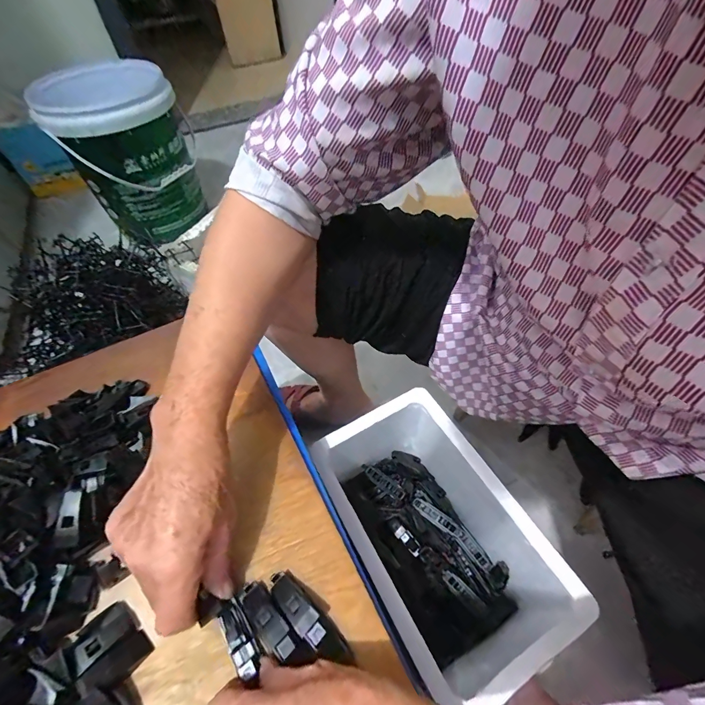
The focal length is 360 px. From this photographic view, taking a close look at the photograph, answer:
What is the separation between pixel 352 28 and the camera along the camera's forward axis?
0.20m

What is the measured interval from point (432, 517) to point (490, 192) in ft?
1.51

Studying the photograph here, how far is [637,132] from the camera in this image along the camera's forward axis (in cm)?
15.6

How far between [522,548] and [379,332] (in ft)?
1.01

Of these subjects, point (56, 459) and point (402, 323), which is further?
point (402, 323)

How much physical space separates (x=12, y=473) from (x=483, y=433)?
65.8 centimetres

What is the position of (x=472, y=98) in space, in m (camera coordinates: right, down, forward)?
(0.060, -0.126, 0.181)

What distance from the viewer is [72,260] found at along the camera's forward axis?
688mm

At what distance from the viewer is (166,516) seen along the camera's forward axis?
23.6 cm

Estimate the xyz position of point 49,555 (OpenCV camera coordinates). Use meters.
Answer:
(-0.230, 0.154, 0.276)

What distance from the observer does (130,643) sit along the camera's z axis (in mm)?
264

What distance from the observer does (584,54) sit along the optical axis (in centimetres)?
16.7

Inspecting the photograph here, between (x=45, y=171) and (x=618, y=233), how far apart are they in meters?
1.58

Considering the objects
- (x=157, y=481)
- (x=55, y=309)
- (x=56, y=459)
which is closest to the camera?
(x=157, y=481)

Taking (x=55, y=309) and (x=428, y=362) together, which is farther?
(x=55, y=309)

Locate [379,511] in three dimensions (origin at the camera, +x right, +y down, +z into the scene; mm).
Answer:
(39, 234, 533)

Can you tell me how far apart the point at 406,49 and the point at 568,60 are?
0.273ft

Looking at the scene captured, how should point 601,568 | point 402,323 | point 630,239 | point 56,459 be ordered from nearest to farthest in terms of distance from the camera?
point 630,239 → point 56,459 → point 402,323 → point 601,568

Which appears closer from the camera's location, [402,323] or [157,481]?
[157,481]

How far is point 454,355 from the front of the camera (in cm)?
41.5

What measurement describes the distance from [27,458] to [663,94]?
480mm

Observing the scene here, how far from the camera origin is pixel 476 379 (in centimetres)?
42.9

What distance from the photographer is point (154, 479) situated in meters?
0.25
